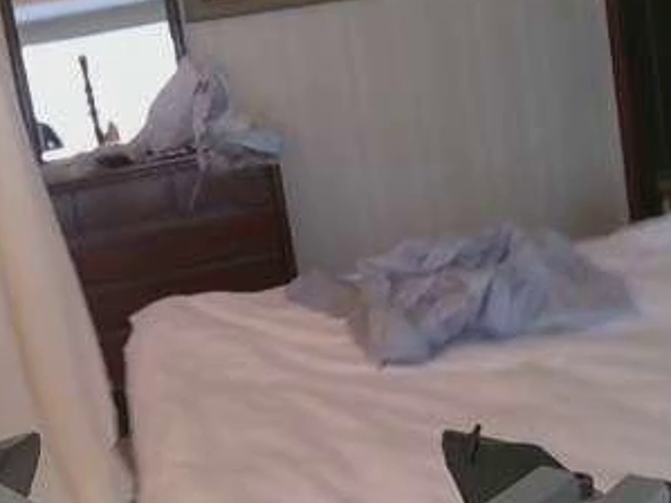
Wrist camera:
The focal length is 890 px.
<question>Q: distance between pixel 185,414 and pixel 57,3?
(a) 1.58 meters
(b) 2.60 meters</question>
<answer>(b) 2.60 meters</answer>
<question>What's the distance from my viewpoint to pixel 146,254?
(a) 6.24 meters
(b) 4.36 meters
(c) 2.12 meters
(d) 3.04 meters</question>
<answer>(d) 3.04 meters</answer>
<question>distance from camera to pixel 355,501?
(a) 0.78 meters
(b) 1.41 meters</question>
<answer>(a) 0.78 meters</answer>
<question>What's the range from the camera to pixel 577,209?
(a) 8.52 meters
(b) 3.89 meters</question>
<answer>(b) 3.89 meters</answer>
